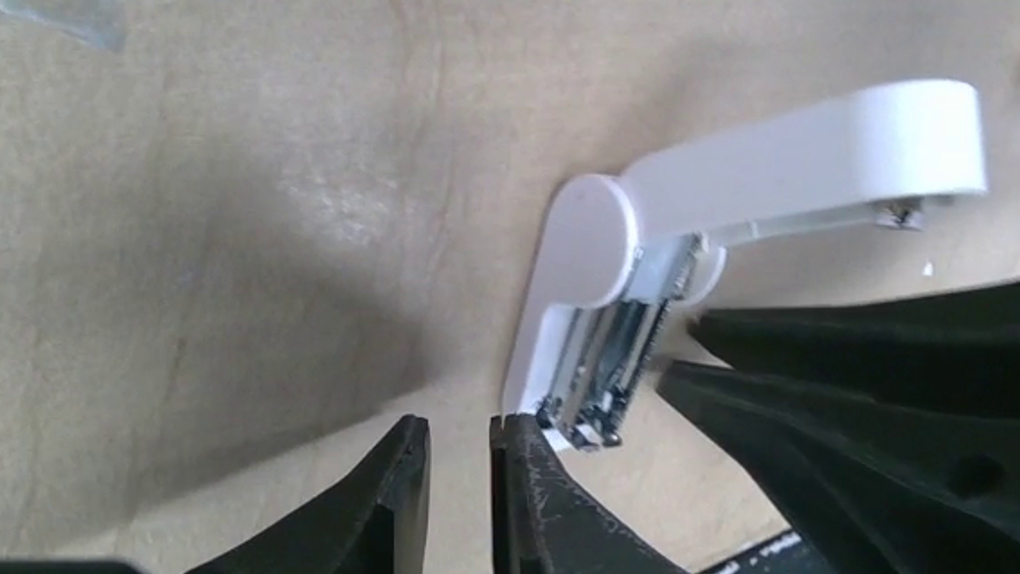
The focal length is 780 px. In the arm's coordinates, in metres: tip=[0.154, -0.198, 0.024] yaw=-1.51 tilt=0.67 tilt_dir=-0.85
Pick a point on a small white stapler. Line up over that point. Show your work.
Small white stapler: pixel (867, 157)
Spot straight below the gripper: (428, 389)
Offset right in the image ≈ 0.033 m
Offset up in the image ≈ 0.060 m
Image right, in the arm's axes = (cos(yaw), sin(yaw)) = (cos(-1.51), sin(-1.51)) = (0.061, -0.998)
Image up, in the arm's axes = (-sin(yaw), cos(yaw)) = (0.998, 0.061)
Move = offset right × image right + offset up × image up = 0.033 × (0.061, -0.998) + 0.060 × (0.998, 0.061) = (0.062, -0.029) m
Goal = tip + move = (0.154, -0.198) + (0.062, -0.029) = (0.216, -0.227) m
Length of the move = √(0.062² + (-0.029)²) = 0.068 m
Lined up to begin with (within 0.02 m)? 0.068 ≥ 0.02, so no
